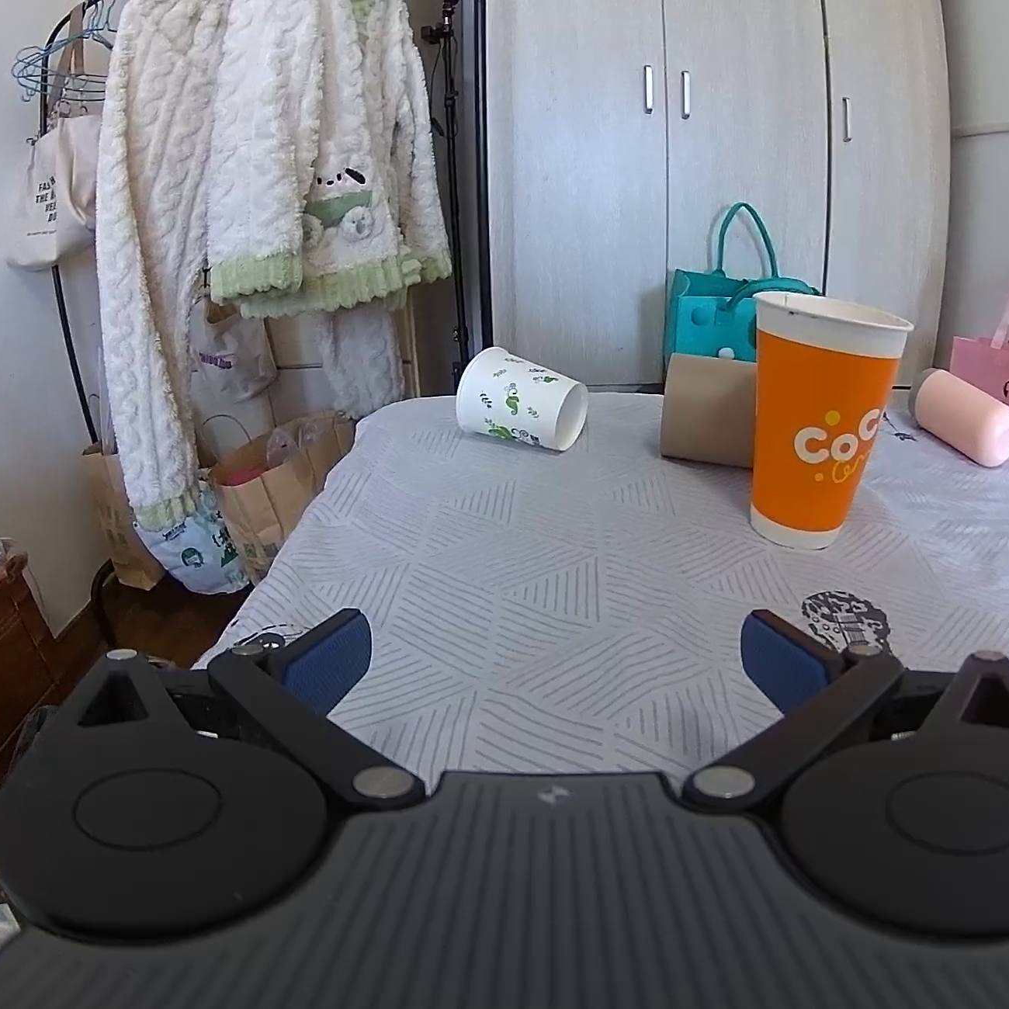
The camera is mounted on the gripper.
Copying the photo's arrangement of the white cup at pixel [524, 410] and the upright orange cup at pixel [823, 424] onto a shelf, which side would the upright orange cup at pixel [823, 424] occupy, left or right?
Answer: Right.
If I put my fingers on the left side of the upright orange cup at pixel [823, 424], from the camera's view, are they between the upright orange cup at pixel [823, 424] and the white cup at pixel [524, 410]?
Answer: Yes.
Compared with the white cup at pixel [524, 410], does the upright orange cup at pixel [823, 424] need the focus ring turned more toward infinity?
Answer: No.
